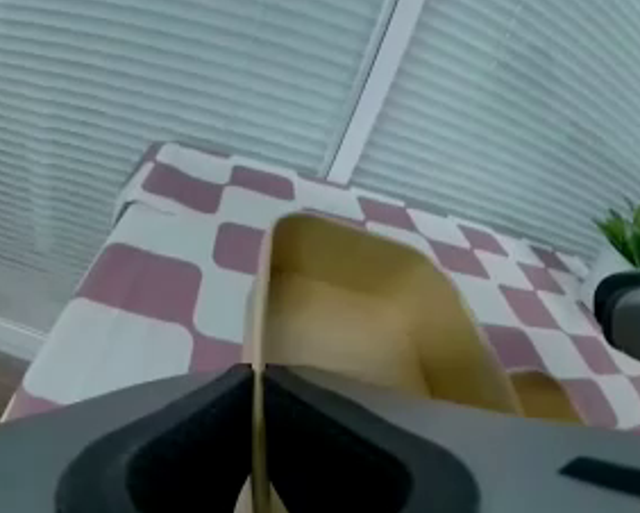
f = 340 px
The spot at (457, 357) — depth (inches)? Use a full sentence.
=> Along the camera's viewing axis, the spot at (457, 357) is 6.9 in out.
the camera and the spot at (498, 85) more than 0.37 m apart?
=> yes
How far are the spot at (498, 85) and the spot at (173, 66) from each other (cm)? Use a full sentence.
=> The distance from the spot at (498, 85) to the spot at (173, 66) is 47.6 cm.
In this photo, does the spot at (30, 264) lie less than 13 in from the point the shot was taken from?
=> no
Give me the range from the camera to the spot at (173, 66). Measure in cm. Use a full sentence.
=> Looking through the camera, the spot at (173, 66) is about 38.0 cm away.
